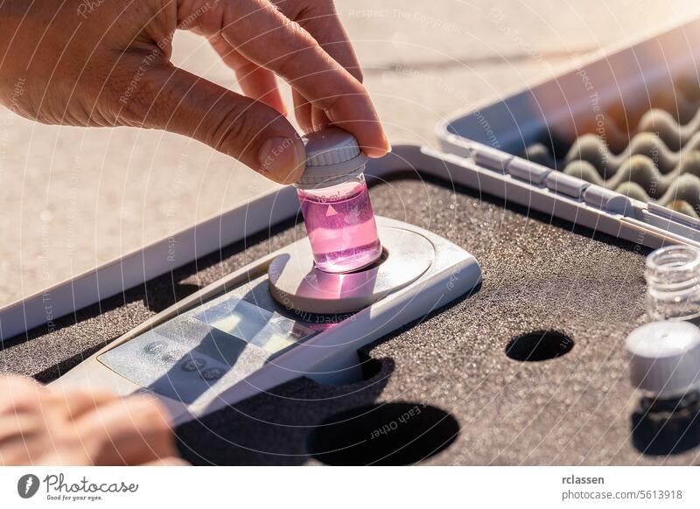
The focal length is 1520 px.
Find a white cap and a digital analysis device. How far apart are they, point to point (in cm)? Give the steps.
White cap: at (331, 157), depth ≈ 49.0 cm
Digital analysis device: at (278, 322), depth ≈ 49.5 cm
Gap in the image plane ≈ 5.6 cm
Depth gap = 49.5 - 49.0 = 0.5 cm
Distance = √(gap in the image plane² + depth gap²) = √(5.6² + 0.5²) = 5.6 cm
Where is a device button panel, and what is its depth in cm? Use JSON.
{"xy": [205, 348], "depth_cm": 48.8}
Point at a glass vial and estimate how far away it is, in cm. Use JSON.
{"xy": [337, 203], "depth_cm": 50.2}
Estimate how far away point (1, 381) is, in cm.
49.1
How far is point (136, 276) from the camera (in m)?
0.55
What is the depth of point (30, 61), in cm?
51.8
